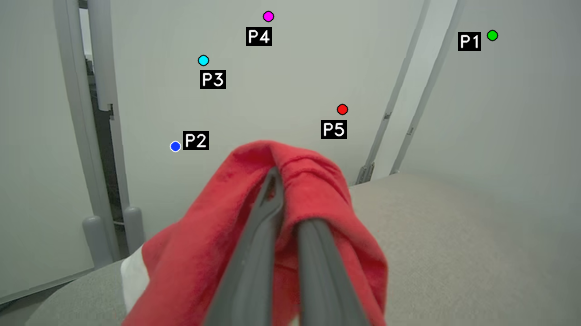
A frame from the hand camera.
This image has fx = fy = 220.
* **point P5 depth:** 833 mm
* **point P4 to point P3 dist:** 191 mm
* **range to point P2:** 539 mm
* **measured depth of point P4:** 522 mm
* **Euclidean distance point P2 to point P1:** 1031 mm
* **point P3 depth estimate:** 486 mm
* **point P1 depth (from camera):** 689 mm
